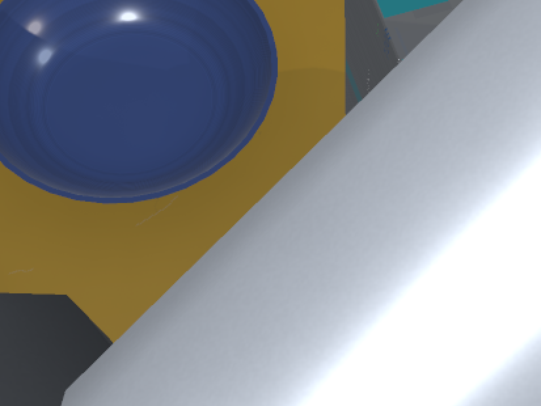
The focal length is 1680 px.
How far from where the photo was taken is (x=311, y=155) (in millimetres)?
240

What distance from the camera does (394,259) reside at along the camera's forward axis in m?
0.210

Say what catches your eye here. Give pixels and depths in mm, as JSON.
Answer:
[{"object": "bowl", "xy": [122, 75], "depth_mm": 869}]

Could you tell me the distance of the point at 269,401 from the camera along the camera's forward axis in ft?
0.697

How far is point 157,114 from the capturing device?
0.856m

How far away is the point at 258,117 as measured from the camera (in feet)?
2.681

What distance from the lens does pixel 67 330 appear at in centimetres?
26.2

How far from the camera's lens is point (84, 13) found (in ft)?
2.884

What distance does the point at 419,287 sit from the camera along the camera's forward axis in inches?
8.21
